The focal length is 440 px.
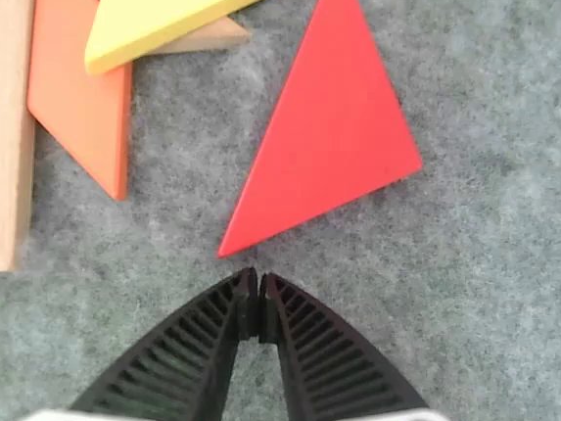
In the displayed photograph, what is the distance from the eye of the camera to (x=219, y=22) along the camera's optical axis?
0.436ft

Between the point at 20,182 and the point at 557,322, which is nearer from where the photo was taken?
the point at 20,182

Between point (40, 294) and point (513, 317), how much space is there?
0.149m

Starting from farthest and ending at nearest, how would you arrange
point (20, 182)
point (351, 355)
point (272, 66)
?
point (272, 66) > point (20, 182) > point (351, 355)

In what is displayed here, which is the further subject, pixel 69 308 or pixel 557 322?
pixel 557 322

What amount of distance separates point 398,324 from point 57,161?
0.381 ft

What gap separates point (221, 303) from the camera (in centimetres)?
11.3

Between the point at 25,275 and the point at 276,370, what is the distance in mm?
78

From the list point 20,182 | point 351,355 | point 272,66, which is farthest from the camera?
point 272,66

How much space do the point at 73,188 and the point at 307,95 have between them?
0.074 metres

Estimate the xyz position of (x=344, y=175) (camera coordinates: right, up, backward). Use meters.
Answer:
(0.019, 0.010, -0.133)

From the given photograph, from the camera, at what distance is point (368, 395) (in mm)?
85

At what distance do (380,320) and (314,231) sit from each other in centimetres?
3.6

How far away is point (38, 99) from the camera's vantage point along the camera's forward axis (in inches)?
4.76

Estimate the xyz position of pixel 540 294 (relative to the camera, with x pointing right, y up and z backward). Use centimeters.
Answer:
(8.8, -2.8, -15.3)

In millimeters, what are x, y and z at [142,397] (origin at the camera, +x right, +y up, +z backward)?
(-25, -34, -82)

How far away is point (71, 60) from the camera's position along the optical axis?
122 millimetres

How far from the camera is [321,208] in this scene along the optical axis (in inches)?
5.19

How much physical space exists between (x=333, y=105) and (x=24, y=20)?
0.089 meters

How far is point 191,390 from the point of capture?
86mm

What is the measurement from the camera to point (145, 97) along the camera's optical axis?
13.5 centimetres

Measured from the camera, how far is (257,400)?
0.135 m
